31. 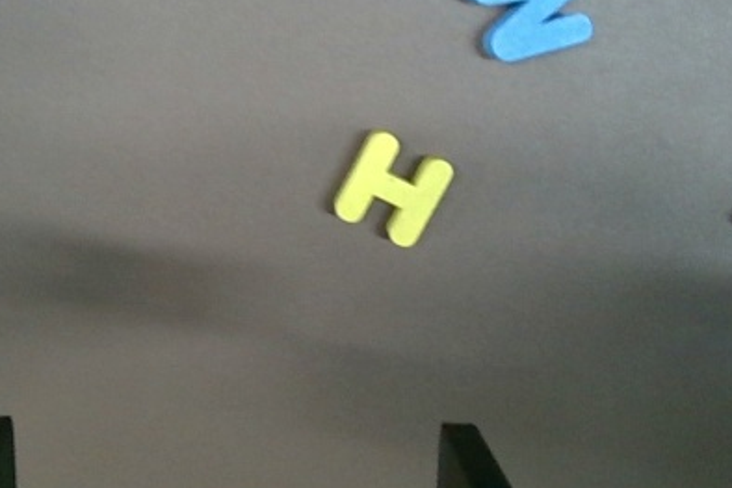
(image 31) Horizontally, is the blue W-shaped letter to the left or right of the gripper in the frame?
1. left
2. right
2. right
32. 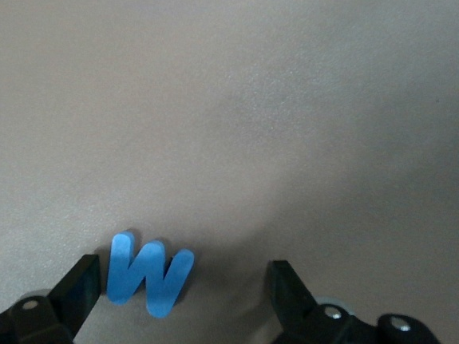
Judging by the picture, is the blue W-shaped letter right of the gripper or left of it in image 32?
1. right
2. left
2. left
